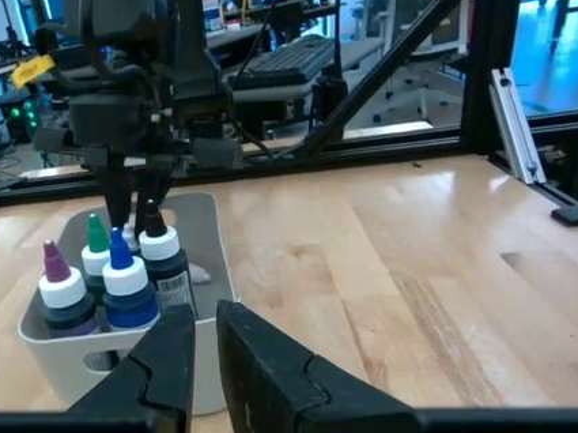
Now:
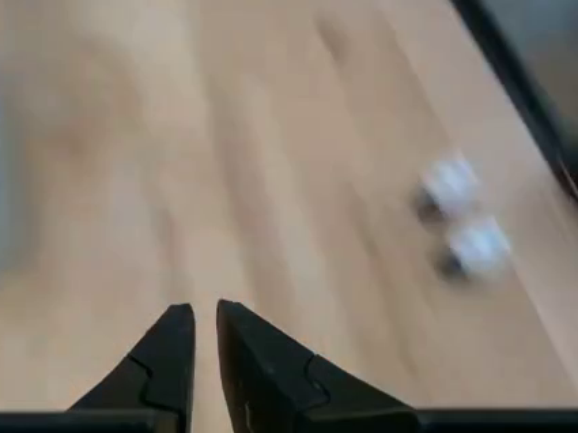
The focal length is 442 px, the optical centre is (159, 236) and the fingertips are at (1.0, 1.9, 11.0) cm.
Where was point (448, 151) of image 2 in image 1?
out of view
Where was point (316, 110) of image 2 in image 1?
[503, 299]
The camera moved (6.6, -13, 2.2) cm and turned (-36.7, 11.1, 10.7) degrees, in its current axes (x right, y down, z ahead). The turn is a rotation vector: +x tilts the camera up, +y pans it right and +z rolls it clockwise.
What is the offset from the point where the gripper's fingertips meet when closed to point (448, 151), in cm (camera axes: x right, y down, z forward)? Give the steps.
Match in image 1: out of view, so can't triangulate
Depth ≈ 27.5 cm
Right of the camera ≈ 18.2 cm
Down from the camera ≈ -5.3 cm
From the fingertips = (right, down, depth) - fingertips = (18.2, -5.3, 27.5) - (1.0, 1.9, 11.0) = (17.2, -7.2, 16.5) cm
If I closed now, would that point be between the fingertips? no
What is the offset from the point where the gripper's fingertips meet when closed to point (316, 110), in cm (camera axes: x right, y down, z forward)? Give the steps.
Match in image 1: (503, 299)
Lens distortion: small
With the camera's turn undone = (503, 299) rotated by (36.7, -11.1, -10.7) degrees = (402, -57)
Disparity in y = -57 - 110 = -167 px
Pixels from centre = -57 - 236 = -293 px
Depth = (focal length · move down - pixels from centre · move ahead) / disparity = (442 · (-13) - (-293) · 2.2) / (-167) = (-5746 - (-644.6)) / (-167) = -5101.4 / (-167) = 30.5 cm
Right of the camera = (x - centre x) · depth / focal length = (316 - 159) · 30.5 / 442 = 10.8 cm
Down from the camera = (y - centre y) · depth / focal length = (110 - 236) · 30.5 / 442 = -8.7 cm
From the fingertips = (right, down, depth) - fingertips = (10.8, -8.7, 30.5) - (1.0, 1.9, 11.0) = (9.8, -10.6, 19.5) cm
If I closed now, would that point be between the fingertips? no
